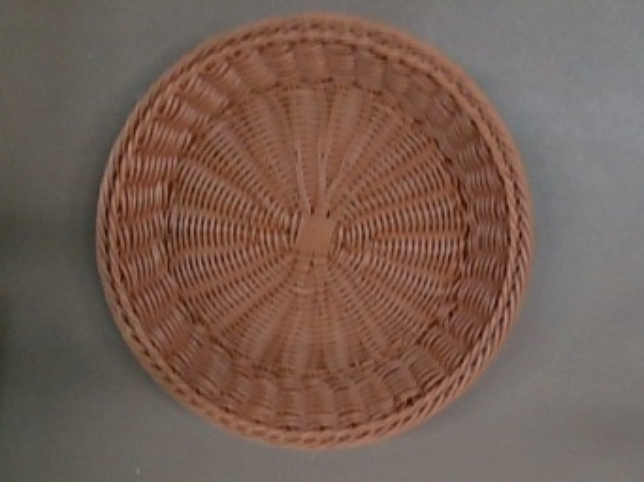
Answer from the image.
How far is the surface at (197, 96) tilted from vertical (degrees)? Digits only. 41
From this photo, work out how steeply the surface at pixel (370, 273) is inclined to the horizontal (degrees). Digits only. 0
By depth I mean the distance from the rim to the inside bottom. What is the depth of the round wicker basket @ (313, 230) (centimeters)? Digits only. 4.5
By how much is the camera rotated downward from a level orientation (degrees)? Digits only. 82
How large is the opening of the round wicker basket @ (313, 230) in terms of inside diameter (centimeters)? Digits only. 27.5
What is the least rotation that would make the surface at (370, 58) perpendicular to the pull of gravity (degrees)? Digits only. 56
